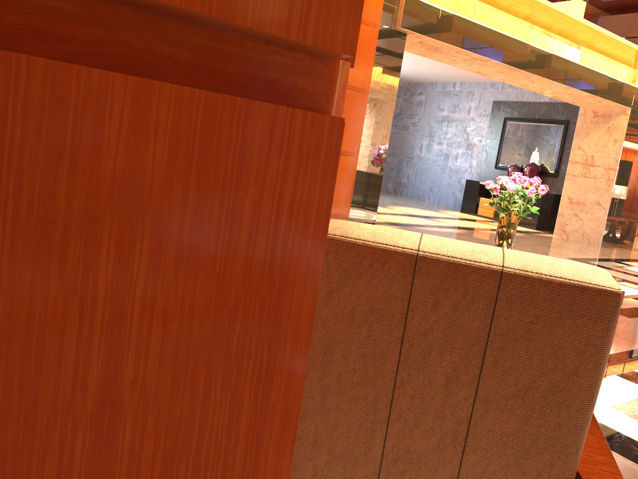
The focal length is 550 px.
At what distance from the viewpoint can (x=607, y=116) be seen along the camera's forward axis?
11.0 meters

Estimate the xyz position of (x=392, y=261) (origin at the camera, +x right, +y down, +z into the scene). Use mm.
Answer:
(131, 78, 988)

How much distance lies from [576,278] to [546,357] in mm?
148

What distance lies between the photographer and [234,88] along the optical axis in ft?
1.40

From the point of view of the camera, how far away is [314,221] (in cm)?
46

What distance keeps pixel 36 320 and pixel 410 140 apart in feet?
55.6

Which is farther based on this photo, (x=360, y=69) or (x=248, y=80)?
(x=360, y=69)

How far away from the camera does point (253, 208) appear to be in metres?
0.43

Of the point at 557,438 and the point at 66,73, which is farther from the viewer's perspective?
the point at 557,438

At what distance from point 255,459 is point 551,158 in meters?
13.8

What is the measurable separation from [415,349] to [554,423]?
0.89ft

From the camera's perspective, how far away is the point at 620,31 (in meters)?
7.58

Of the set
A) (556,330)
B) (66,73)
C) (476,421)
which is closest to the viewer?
(66,73)

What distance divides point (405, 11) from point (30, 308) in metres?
7.27

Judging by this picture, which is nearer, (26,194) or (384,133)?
(26,194)

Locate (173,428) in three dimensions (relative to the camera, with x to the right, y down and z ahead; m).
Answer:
(-0.11, 0.16, 0.42)

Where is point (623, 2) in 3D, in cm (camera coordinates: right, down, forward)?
(369, -260, 669)

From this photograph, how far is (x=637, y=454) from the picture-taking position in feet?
7.83

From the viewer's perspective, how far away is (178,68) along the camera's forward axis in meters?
0.40

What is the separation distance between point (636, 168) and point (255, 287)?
12.6 metres

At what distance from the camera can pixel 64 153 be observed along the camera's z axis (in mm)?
341

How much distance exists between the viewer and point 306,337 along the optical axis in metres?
0.48

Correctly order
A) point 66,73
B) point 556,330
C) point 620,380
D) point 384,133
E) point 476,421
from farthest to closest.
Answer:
point 384,133, point 620,380, point 476,421, point 556,330, point 66,73
